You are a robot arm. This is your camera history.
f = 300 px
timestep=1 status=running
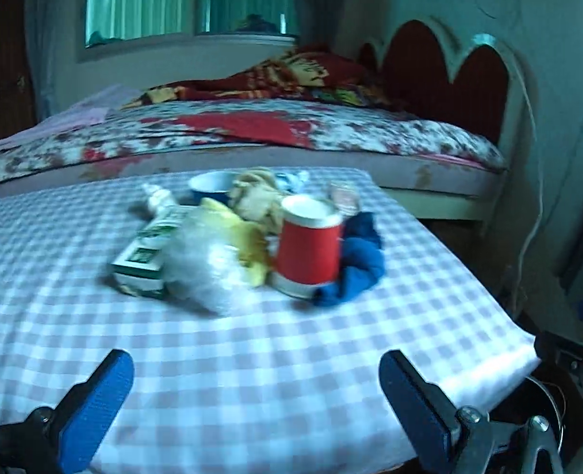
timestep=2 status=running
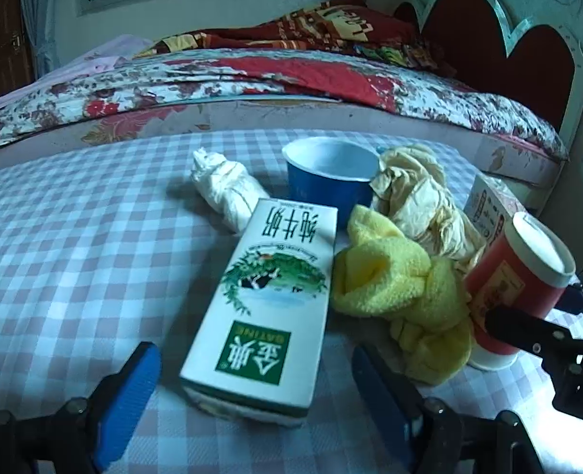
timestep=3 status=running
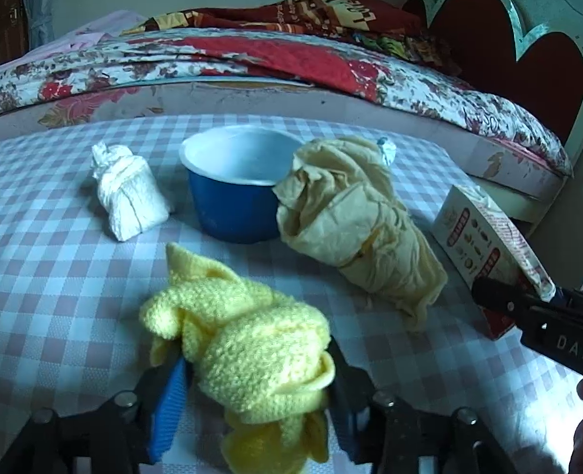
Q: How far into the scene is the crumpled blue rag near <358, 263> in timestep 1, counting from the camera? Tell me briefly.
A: Roughly 274 millimetres from the viewpoint.
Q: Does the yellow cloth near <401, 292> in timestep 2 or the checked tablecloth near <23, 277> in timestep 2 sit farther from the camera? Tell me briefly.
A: Farther: the checked tablecloth
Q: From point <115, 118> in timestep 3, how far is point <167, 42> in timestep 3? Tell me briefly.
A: Around 150 millimetres.
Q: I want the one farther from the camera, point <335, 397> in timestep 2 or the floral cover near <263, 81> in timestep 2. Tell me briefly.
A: Looks like the floral cover near <263, 81> in timestep 2.
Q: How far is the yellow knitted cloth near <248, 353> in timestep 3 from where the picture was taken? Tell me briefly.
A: 83 millimetres, roughly.
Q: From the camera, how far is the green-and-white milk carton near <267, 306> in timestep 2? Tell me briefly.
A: Estimated at 126 millimetres.
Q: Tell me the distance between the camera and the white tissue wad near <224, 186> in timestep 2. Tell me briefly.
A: Looks like 220 millimetres.
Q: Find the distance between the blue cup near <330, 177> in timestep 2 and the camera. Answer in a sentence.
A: It's about 199 millimetres away.
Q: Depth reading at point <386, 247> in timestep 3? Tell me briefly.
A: 151 millimetres, roughly.
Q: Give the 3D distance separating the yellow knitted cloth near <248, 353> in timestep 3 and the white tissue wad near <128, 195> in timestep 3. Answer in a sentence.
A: My estimate is 137 millimetres.
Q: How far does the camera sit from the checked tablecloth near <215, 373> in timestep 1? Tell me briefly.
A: About 191 millimetres from the camera.
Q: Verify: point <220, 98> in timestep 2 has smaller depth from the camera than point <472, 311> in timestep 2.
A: no
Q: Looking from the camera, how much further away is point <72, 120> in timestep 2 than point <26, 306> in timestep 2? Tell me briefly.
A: About 217 millimetres further away.
